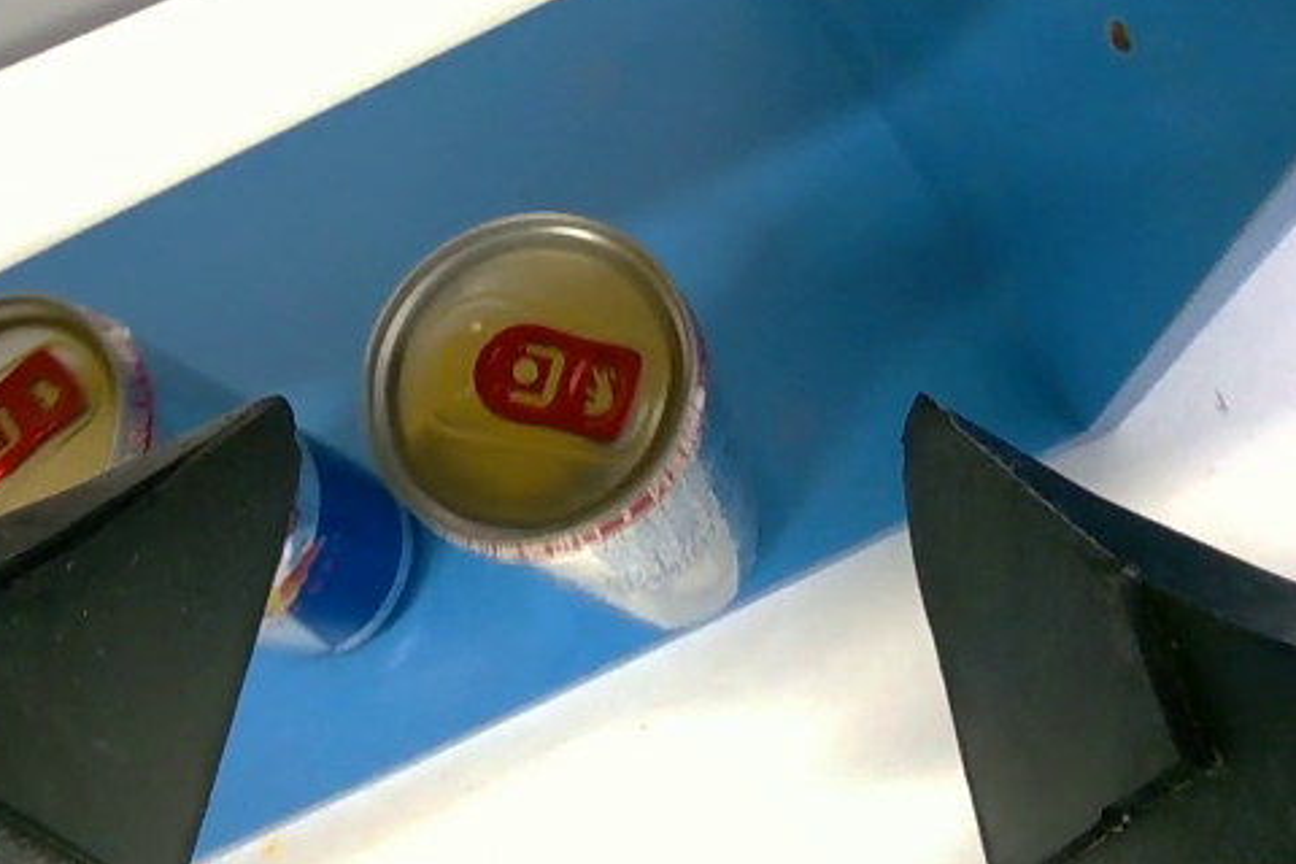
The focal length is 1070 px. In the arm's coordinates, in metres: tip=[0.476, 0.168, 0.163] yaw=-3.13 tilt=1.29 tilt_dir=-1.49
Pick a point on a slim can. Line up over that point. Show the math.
Slim can: at (546, 427)
Going straight down, the gripper lands at: (602, 440)
Offset right in the image: about -0.009 m
Offset up in the image: about 0.002 m
Image right, in the arm's axes = (cos(yaw), sin(yaw)) = (cos(-3.13), sin(-3.13)) = (-1.000, -0.012)
Image up, in the arm's axes = (-sin(yaw), cos(yaw)) = (0.012, -1.000)
Move = offset right * image right + offset up * image up = -0.009 * (-1.000, -0.012) + 0.002 * (0.012, -1.000) = (0.009, -0.002) m
New position = tip + move = (0.476, 0.168) + (0.009, -0.002) = (0.485, 0.166) m
Distance to move = sqrt(0.009^2 + (-0.002)^2) = 0.009 m
Lined up before the move (within 0.02 m)? 0.009 < 0.02, so yes
